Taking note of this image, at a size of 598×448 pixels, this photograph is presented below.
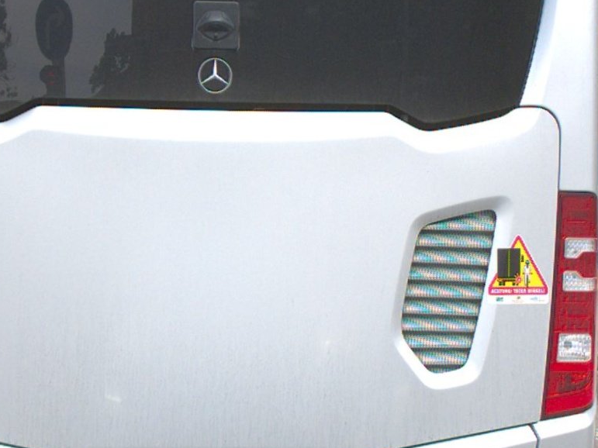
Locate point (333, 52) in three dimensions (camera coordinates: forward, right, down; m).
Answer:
(3.80, 0.10, -0.50)

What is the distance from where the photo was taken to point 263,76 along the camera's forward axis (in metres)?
3.83

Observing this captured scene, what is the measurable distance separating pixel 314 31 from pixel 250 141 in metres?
0.37

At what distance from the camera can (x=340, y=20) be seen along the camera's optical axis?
3.81 m

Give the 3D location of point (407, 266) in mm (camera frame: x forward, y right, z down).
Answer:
(3802, 329, 123)

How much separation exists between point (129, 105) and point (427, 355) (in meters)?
1.19

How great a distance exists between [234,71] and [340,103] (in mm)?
345

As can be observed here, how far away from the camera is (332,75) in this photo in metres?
3.78

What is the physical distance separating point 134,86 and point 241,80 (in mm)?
324

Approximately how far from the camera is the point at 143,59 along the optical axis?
380cm

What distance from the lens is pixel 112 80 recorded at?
3783 millimetres

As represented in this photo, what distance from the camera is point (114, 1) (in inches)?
148

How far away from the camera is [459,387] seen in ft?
12.6

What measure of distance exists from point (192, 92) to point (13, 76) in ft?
1.79

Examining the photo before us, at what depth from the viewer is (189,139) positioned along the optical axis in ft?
12.2

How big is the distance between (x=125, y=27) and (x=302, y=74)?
56 centimetres

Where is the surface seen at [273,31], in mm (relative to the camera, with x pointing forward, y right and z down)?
(3814, -78, -559)

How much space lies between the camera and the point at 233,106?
3860 millimetres
